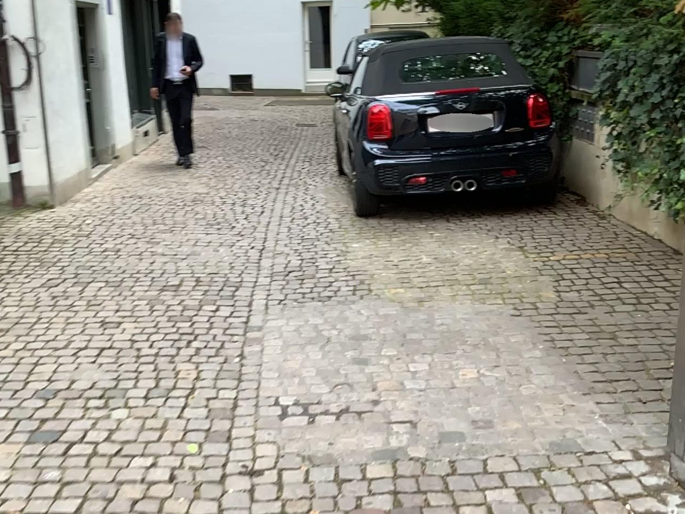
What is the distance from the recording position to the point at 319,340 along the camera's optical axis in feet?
13.9

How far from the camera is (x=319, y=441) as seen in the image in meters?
3.19

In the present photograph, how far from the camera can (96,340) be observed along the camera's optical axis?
4.27 m

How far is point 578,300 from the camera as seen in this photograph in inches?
186

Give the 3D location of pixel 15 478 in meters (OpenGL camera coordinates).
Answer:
(-1.13, -0.77, -2.93)

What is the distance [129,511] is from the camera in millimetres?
2741

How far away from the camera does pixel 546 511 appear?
2.70 meters

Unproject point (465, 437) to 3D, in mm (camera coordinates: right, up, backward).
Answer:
(448, -662, -3184)

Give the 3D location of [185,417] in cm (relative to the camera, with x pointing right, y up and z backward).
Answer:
(-63, -64, -342)

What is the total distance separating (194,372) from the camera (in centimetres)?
387

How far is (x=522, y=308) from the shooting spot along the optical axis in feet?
15.2

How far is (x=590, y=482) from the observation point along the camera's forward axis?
9.32ft
